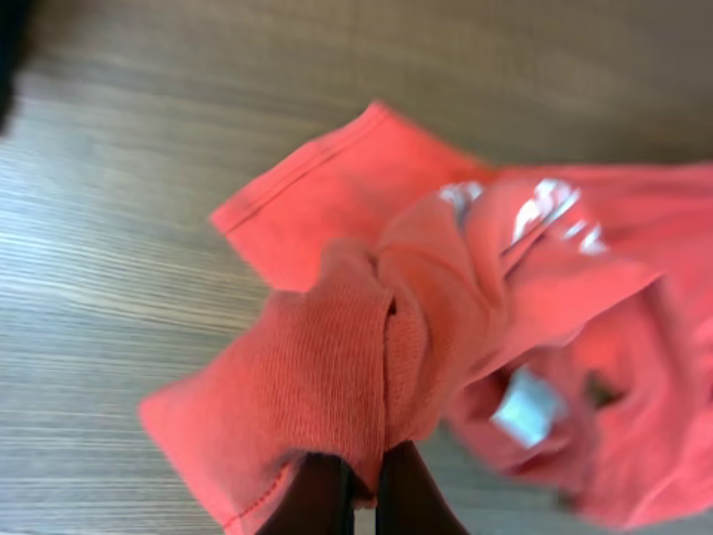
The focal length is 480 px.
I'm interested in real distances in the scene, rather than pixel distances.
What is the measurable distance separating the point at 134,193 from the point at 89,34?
3.91 inches

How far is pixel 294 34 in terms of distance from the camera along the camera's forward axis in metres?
0.32

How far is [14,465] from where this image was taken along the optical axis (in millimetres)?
266

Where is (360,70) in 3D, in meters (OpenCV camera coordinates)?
(0.003, -0.133, 0.327)

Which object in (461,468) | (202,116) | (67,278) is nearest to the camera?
(67,278)

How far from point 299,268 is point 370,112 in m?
0.12

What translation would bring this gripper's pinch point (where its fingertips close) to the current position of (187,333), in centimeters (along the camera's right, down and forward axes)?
(-10.2, 0.6, 19.5)

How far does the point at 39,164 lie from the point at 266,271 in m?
0.14

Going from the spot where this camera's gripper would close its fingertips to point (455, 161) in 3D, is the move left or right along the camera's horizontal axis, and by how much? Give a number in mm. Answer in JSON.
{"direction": "right", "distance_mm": 68}

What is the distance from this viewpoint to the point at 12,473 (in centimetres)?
26.5

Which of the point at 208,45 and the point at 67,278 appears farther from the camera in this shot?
the point at 208,45

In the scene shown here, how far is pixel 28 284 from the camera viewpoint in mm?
274

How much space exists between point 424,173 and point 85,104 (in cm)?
21.3

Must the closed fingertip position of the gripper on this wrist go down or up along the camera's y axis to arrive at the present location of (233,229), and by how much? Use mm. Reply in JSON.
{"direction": "up", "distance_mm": 57}

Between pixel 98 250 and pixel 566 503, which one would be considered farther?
pixel 566 503

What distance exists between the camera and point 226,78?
0.31 metres

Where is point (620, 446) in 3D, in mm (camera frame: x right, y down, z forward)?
(176, 119, 314)

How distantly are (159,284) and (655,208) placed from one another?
0.34 metres

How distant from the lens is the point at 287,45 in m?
0.32

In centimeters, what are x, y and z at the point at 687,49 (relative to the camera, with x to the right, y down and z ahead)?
(27.6, -18.2, 39.2)

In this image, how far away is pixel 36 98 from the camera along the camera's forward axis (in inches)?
11.08

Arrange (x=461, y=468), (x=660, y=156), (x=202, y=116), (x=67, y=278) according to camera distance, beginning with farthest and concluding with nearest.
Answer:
1. (x=660, y=156)
2. (x=461, y=468)
3. (x=202, y=116)
4. (x=67, y=278)

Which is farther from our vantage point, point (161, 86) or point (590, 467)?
point (590, 467)

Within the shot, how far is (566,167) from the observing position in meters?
0.35

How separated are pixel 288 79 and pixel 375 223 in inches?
4.31

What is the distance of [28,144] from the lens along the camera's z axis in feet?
0.92

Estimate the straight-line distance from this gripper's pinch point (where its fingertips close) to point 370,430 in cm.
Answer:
0.9
